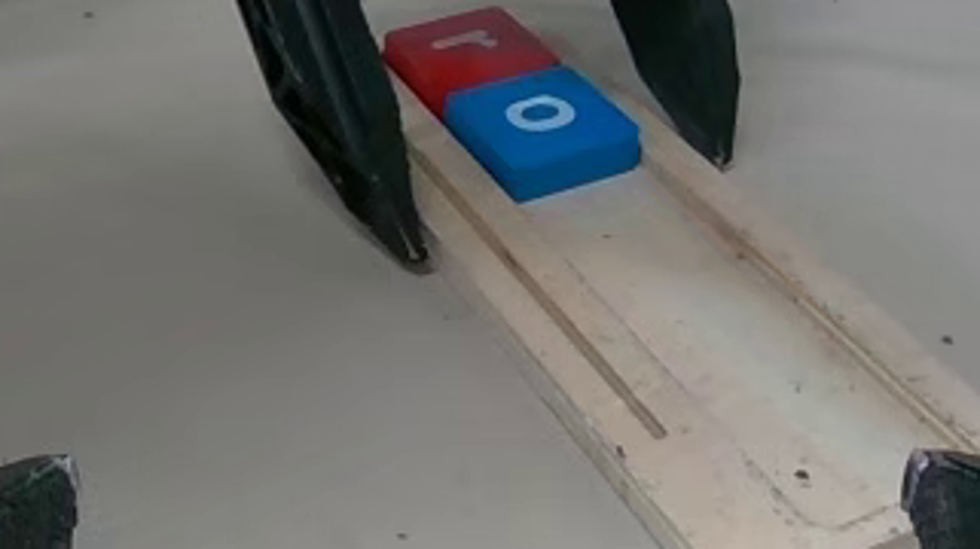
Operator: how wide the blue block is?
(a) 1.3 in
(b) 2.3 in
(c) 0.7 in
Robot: a
